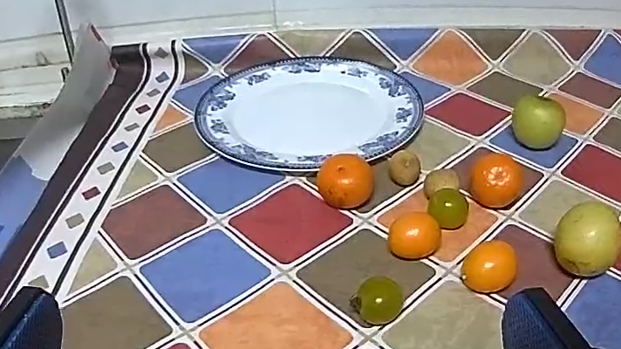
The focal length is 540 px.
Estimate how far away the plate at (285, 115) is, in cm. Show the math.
Real size ~ 21.5 cm
Opposite edges: (195, 114), (422, 114)
Size in the image = 422 - 195 = 227 px
Depth = focal length * real size / size in the image = 540 * 21.5 / 227 = 51.1 cm
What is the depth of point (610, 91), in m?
0.528
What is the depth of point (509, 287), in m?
0.314
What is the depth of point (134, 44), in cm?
62.0
